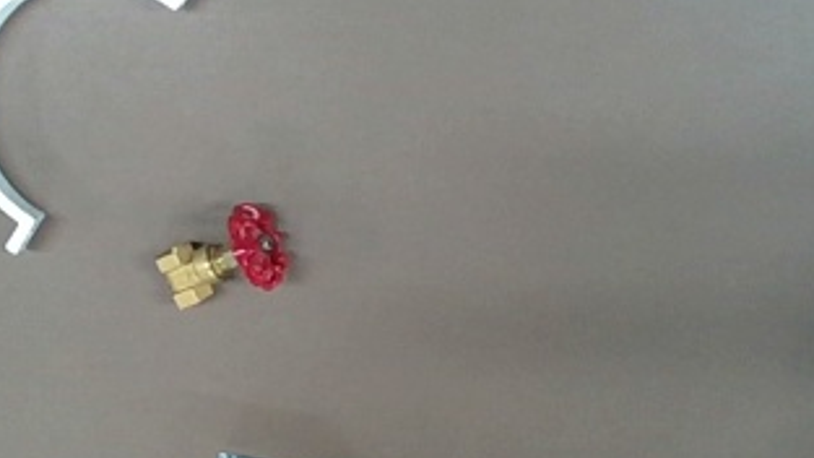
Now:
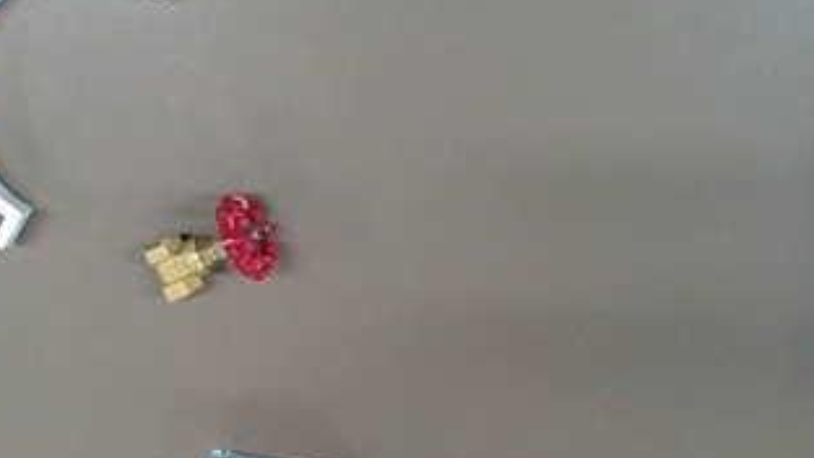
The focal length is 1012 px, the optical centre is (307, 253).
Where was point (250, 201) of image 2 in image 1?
[261, 212]
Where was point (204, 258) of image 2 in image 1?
[214, 267]
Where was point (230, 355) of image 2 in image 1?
[238, 361]
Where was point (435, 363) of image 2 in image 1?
[440, 372]
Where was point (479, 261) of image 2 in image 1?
[486, 273]
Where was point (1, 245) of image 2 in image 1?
[13, 251]
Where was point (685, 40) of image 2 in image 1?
[693, 59]
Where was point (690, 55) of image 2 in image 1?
[697, 74]
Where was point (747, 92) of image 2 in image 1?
[753, 111]
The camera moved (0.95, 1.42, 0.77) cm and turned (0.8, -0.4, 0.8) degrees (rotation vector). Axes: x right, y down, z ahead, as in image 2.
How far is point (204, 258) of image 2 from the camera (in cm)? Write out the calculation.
In image 1: (214, 267)
Lens distortion: small
Corrected for the turn = (214, 267) rotated by (-0.8, 0.4, -0.8) degrees = (221, 282)
Shift in y = 282 - 258 = 24 px
Pixels from centre = 282 - 253 = 29 px
Depth = (focal length * move down - pixels from centre * move ahead) / shift = (1012 * 1.42 - 29 * 0.77) / 24 = (1437.04 - 22.33) / 24 = 1414.71 / 24 = 58.9 cm
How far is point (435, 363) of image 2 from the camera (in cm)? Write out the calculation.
In image 1: (440, 372)
Lens distortion: small
Corrected for the turn = (440, 372) rotated by (-0.8, 0.4, -0.8) degrees = (449, 385)
Shift in y = 385 - 363 = 22 px
Pixels from centre = 385 - 253 = 132 px
Depth = (focal length * move down - pixels from centre * move ahead) / shift = (1012 * 1.42 - 132 * 0.77) / 22 = (1437.04 - 101.64) / 22 = 1335.4 / 22 = 60.7 cm
